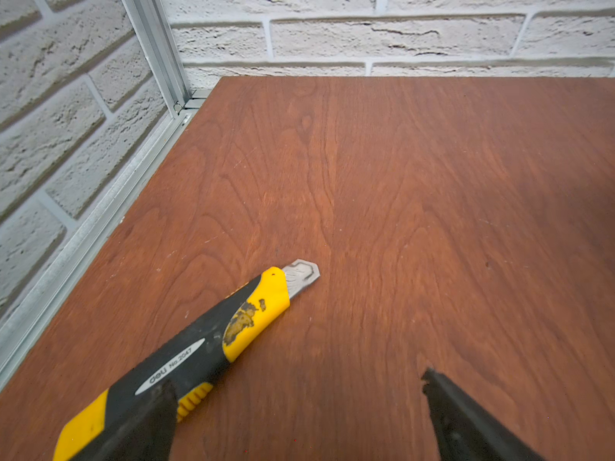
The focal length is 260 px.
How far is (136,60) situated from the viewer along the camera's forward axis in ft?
1.147

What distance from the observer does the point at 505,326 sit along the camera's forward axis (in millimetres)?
159

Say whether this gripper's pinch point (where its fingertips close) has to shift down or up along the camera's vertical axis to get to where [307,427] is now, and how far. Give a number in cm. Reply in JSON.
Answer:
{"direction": "down", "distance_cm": 4.3}

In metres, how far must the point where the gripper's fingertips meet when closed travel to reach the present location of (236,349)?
0.063

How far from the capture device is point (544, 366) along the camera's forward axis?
145 millimetres

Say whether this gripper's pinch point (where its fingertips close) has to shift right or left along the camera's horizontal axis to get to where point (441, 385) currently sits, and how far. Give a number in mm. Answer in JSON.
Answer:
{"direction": "right", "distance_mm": 45}

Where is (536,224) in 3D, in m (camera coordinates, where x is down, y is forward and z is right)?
(-0.004, 0.207, 0.180)

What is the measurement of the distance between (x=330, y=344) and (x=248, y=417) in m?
0.057

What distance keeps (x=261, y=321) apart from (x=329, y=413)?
0.058m

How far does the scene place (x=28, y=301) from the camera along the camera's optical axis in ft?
0.738

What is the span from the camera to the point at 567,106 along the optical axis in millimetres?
309

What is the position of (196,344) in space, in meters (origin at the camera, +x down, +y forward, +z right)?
(0.059, 0.140, -0.061)

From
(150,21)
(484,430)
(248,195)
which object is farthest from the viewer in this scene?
(150,21)

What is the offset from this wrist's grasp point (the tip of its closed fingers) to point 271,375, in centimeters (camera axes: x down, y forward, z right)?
(2.6, 5.4, -2.0)

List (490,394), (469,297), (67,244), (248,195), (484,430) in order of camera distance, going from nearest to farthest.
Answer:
(484,430) < (490,394) < (469,297) < (248,195) < (67,244)

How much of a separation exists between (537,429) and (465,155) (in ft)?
0.707

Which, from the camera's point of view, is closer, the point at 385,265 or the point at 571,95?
the point at 385,265

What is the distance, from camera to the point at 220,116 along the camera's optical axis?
13.09 inches

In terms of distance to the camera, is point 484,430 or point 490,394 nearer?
point 484,430

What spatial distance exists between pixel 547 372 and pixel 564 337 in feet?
0.085

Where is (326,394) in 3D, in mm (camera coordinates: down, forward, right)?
(85, 141, 10)

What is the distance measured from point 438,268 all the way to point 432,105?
22.9cm

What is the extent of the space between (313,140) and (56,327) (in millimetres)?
265

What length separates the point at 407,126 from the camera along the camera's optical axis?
0.984ft

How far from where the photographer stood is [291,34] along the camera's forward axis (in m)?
0.366

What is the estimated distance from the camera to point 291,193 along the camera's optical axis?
24.1 centimetres
